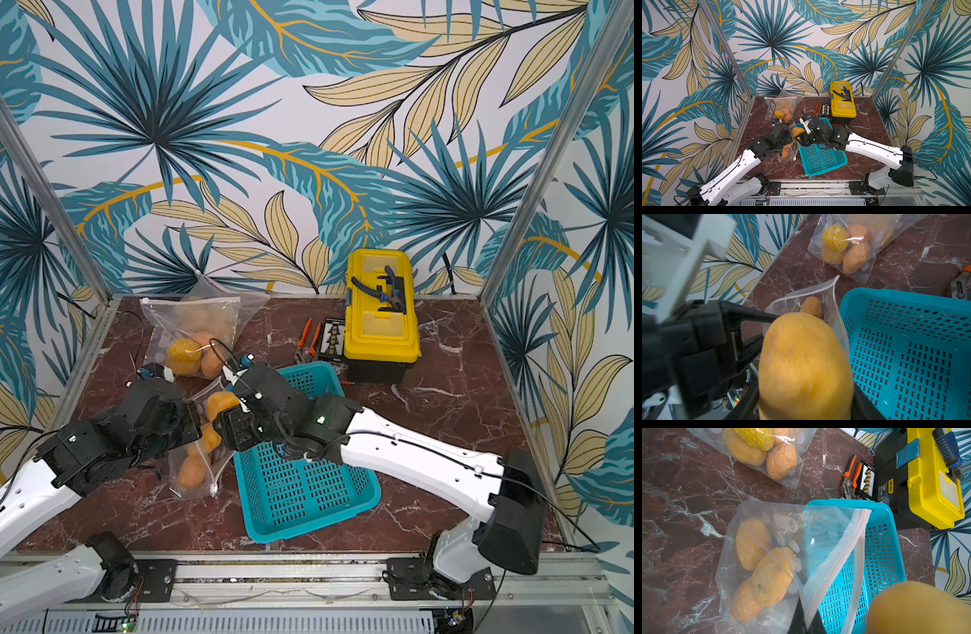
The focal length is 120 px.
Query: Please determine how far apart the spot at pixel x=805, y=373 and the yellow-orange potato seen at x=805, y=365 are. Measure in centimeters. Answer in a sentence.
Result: The estimated distance from the yellow-orange potato seen at x=805, y=365 to the spot at pixel x=805, y=373 is 0.4cm.
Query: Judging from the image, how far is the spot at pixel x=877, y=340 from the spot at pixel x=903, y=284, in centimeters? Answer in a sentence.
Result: The distance of the spot at pixel x=877, y=340 from the spot at pixel x=903, y=284 is about 15.6cm.
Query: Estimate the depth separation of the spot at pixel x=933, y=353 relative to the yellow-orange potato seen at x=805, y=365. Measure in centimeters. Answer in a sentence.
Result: From the viewpoint, the spot at pixel x=933, y=353 is farther than the yellow-orange potato seen at x=805, y=365 by approximately 17.6cm.
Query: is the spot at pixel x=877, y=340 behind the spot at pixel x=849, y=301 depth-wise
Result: Yes
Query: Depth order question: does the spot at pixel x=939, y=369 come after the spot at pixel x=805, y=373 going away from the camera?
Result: Yes
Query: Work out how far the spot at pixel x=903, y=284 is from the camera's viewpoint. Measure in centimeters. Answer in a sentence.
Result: The camera's distance to the spot at pixel x=903, y=284 comes out to 30.2cm.
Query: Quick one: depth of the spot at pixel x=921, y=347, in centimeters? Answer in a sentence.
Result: From the lens, the spot at pixel x=921, y=347 is about 25.4cm away.
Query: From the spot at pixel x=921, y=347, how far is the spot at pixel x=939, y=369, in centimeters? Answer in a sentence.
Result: distance from the spot at pixel x=921, y=347 to the spot at pixel x=939, y=369 is roughly 4.4cm
